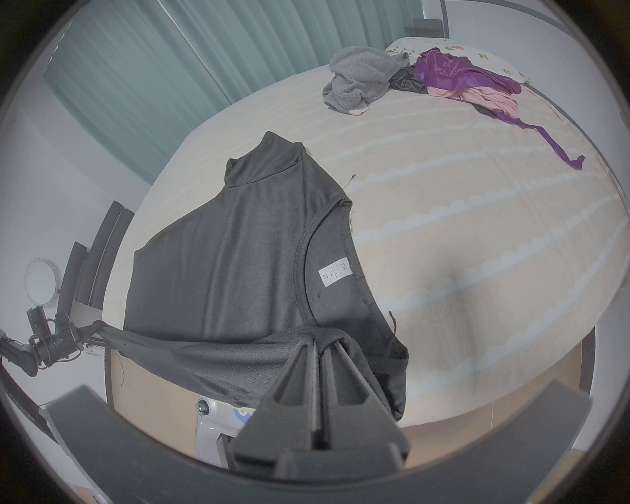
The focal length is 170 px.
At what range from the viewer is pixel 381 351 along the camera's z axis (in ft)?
0.415

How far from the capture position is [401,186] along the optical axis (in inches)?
7.51

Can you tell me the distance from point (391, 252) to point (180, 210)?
48.6 centimetres

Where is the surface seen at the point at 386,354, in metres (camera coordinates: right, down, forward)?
(0.061, 0.087, 0.125)

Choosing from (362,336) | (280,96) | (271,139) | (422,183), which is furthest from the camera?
(280,96)

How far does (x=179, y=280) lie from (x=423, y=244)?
367 millimetres

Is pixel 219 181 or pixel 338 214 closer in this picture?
pixel 338 214

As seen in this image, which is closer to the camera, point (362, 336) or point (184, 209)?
point (362, 336)

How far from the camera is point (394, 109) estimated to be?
0.875 ft

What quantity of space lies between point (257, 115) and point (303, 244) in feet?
1.949

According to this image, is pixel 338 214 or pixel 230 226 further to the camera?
pixel 230 226

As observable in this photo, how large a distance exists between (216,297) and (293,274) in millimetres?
117

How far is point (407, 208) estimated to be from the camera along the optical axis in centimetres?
17.7

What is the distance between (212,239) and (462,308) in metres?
0.341

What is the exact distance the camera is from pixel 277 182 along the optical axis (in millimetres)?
258

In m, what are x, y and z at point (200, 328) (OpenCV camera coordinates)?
(-0.156, 0.104, 0.193)

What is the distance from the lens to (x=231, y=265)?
8.62 inches

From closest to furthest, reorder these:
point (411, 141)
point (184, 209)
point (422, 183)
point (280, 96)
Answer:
1. point (422, 183)
2. point (411, 141)
3. point (184, 209)
4. point (280, 96)

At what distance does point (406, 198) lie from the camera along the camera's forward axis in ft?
0.597

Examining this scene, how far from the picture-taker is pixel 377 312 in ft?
0.473

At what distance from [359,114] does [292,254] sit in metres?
0.325

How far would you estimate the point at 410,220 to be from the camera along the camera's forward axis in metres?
0.171

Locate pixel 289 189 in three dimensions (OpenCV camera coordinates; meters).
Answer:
(-0.038, -0.094, 0.244)
